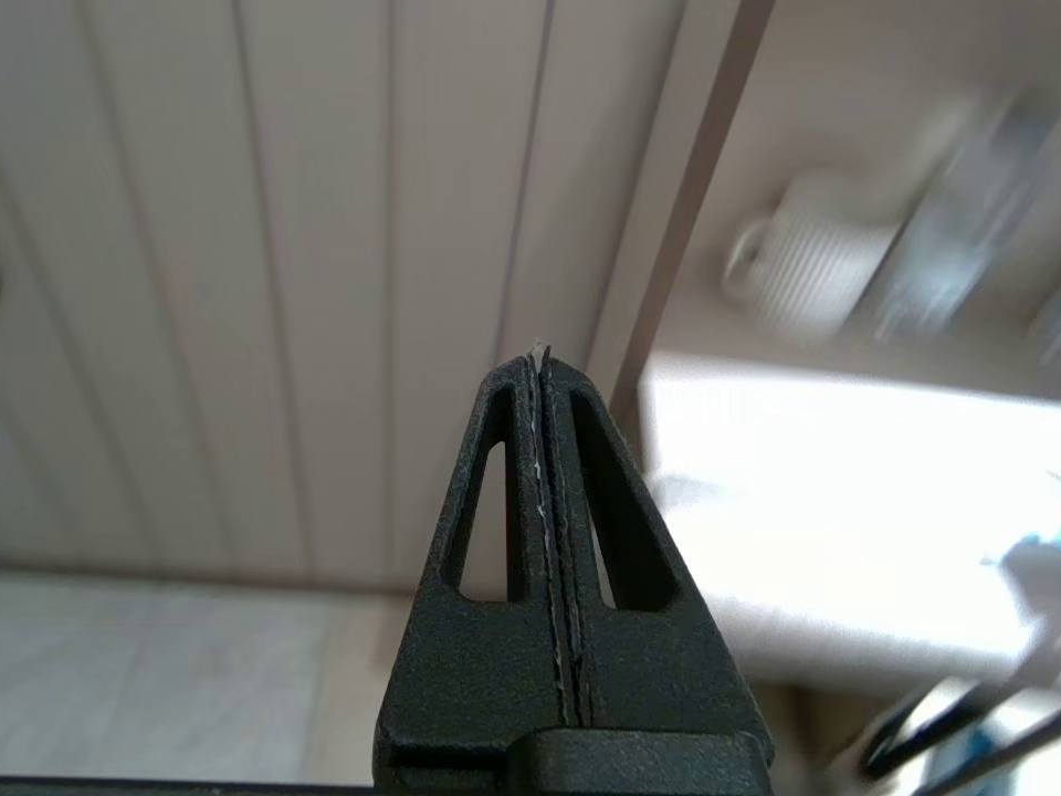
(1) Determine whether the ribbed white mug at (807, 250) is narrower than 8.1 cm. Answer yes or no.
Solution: no
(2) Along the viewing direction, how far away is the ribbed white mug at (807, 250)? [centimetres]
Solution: around 57 cm
